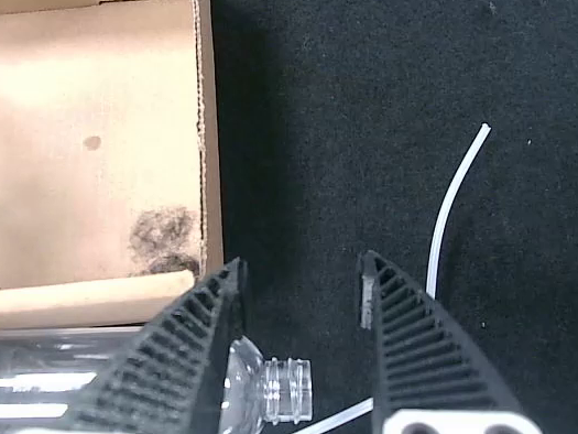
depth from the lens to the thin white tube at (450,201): 19.6cm
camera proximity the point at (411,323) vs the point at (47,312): the point at (411,323)
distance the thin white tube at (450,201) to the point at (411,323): 9.8cm
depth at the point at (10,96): 21.8cm
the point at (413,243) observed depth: 19.1cm
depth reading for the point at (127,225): 19.7cm
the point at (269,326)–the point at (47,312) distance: 7.3cm
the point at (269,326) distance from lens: 18.4cm
